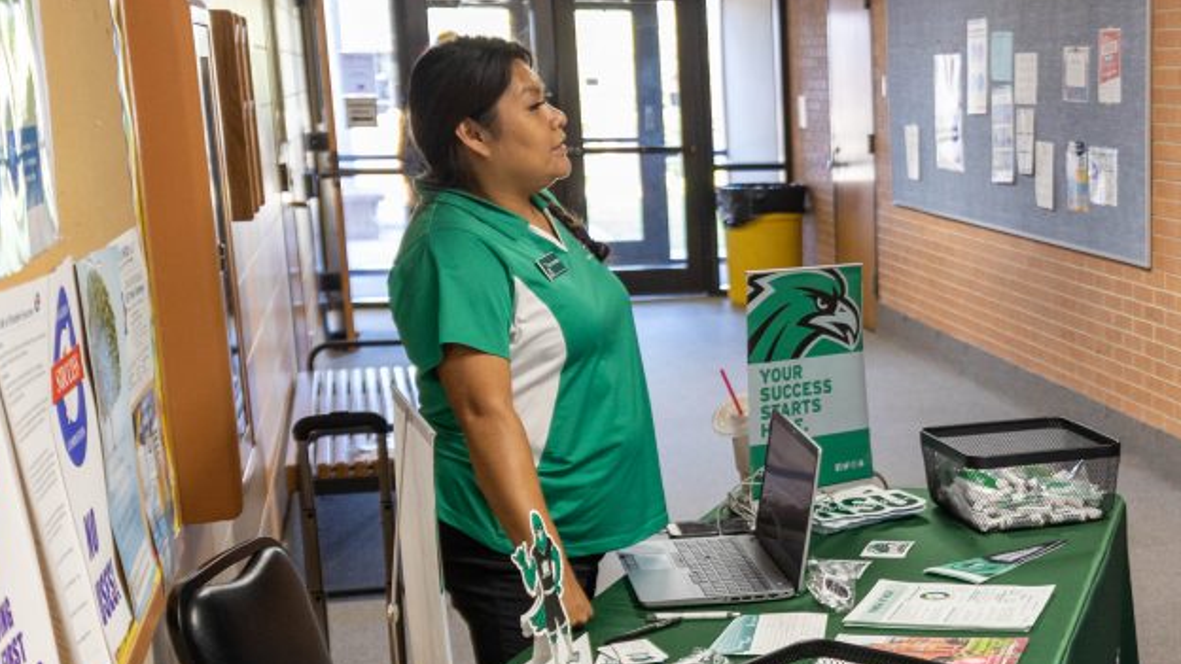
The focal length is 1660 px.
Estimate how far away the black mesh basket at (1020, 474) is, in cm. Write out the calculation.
Edge pixels: (925, 482), (1119, 465)
Actual span ~ 34.1 cm
Span in the image = sqrt((1119 - 925)**2 + (482 - 465)**2) = 195 px
Depth = focal length * actual span / span in the image = 1660 * 34.1 / 195 = 290.3 cm
